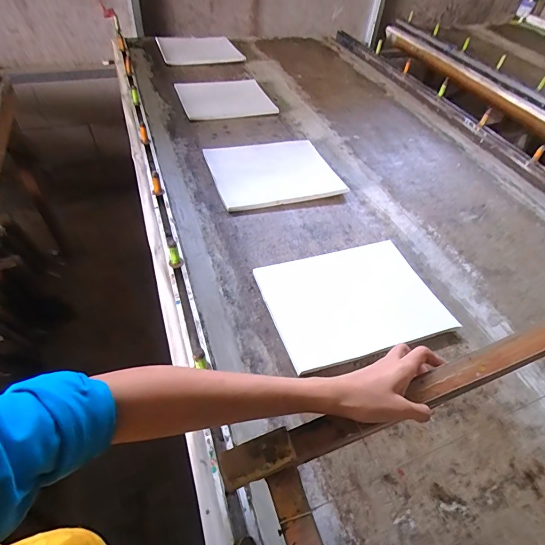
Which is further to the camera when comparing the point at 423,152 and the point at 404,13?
the point at 404,13

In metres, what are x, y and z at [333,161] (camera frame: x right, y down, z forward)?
(0.149, -0.272, 0.879)

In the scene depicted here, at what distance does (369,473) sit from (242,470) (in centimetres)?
18.3

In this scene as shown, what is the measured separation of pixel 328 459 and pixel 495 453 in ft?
0.700

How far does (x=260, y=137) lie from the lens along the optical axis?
2.922ft

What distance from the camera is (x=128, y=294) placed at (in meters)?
1.767

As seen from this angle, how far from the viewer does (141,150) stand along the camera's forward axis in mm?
793

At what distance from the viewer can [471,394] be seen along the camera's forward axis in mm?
498

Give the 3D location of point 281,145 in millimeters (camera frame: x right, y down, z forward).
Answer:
(23, -312, 882)

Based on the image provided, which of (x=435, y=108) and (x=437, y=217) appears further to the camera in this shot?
(x=435, y=108)

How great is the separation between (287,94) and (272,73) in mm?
182

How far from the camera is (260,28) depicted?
1723 millimetres

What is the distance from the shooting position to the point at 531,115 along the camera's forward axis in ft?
3.887

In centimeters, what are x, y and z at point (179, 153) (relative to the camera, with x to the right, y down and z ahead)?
(-21.5, -27.5, 82.6)

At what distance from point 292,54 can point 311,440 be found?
1388mm

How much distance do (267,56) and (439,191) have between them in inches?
40.05

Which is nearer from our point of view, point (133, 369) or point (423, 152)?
point (133, 369)

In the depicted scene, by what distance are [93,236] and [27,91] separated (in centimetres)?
65.4

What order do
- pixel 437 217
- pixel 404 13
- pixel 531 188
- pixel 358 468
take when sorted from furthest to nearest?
1. pixel 404 13
2. pixel 531 188
3. pixel 437 217
4. pixel 358 468

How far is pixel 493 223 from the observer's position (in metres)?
0.767

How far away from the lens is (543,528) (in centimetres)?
39.9

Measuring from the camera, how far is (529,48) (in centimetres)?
171.5

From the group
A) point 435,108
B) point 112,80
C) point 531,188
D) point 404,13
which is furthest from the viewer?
point 404,13
